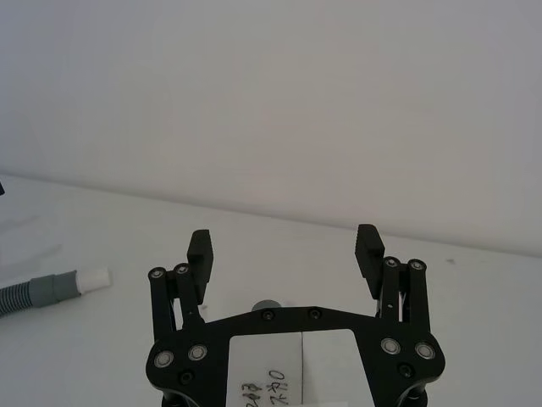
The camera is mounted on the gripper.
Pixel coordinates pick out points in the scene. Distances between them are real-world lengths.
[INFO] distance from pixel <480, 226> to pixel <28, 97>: 0.57 metres
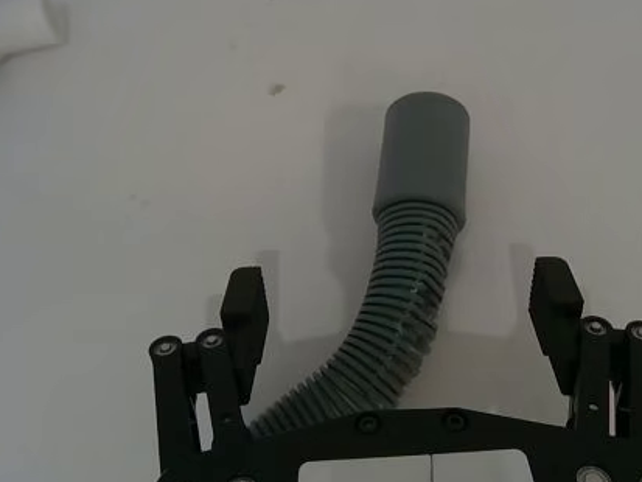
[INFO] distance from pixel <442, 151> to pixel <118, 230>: 0.11 metres
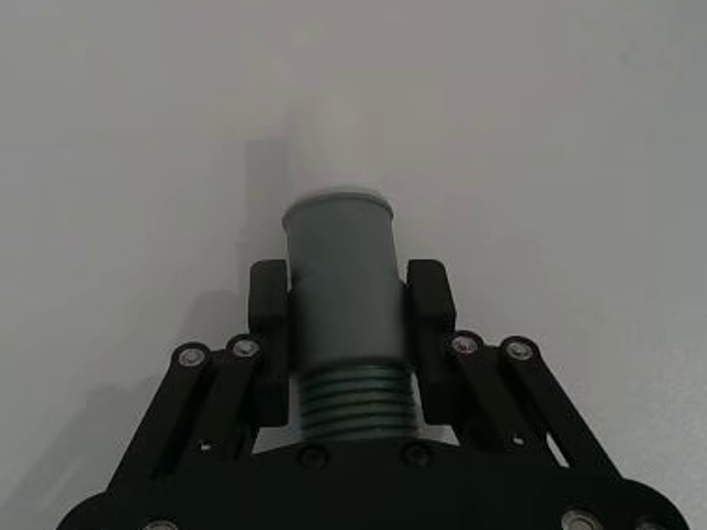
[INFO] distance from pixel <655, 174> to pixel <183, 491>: 0.15 metres
